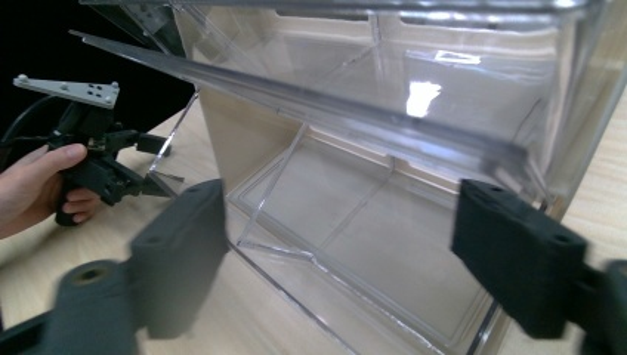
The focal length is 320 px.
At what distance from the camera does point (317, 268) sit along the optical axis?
0.258 m

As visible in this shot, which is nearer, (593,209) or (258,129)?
(593,209)

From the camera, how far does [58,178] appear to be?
1.122 feet

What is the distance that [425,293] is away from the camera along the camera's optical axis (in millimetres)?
223

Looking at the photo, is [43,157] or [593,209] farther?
[43,157]

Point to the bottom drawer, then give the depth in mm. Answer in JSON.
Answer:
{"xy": [355, 222], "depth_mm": 280}

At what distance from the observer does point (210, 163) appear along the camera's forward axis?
0.400 meters

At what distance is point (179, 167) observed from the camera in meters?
0.410

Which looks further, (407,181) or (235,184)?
(235,184)

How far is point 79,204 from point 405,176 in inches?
14.16

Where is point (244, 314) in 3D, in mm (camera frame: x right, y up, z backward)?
(-52, -105, -246)

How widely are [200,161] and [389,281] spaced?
280 millimetres

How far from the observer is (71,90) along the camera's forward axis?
1.014 feet

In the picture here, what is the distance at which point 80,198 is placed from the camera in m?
0.357

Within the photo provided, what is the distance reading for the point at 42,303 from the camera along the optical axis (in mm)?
302

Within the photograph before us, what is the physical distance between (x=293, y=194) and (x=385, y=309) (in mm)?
143

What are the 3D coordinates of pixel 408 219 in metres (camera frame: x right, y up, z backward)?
(0.080, -0.036, -0.270)

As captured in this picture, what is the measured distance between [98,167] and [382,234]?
0.282 metres
